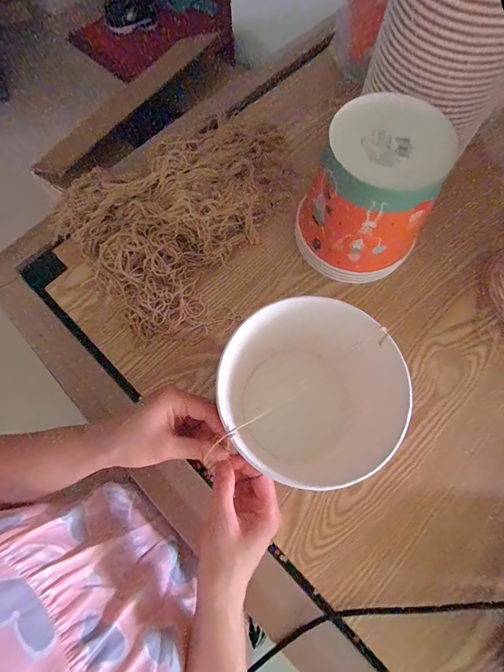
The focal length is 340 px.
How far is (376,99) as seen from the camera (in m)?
0.358

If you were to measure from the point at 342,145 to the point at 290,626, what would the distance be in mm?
501

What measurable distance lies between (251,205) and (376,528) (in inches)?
17.05

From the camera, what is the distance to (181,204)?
1.425 feet

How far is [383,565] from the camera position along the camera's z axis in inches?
13.96

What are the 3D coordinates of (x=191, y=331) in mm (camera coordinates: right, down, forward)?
(-79, -6, 442)

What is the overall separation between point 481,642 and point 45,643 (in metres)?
0.392

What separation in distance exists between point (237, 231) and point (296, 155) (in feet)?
0.608

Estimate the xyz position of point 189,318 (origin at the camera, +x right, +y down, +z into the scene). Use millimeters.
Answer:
(-82, -23, 445)

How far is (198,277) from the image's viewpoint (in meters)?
0.457

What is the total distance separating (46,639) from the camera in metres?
0.226

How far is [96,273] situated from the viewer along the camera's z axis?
45.3 cm

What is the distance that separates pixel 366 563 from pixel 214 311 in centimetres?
33.6

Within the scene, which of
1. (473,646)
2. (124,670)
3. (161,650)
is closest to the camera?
(124,670)

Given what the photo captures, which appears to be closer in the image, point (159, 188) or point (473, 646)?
point (473, 646)

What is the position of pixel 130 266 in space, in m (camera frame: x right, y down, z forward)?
(-0.158, -0.090, 0.438)

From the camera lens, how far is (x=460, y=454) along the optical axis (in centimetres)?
39.9

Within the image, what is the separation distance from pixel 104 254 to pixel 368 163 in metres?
0.336

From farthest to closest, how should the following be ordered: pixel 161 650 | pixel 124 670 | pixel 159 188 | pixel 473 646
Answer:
pixel 159 188 → pixel 473 646 → pixel 161 650 → pixel 124 670

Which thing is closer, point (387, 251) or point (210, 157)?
point (387, 251)

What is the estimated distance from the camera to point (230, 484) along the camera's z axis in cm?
29.4

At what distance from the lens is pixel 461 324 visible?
450mm

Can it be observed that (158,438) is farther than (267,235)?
No
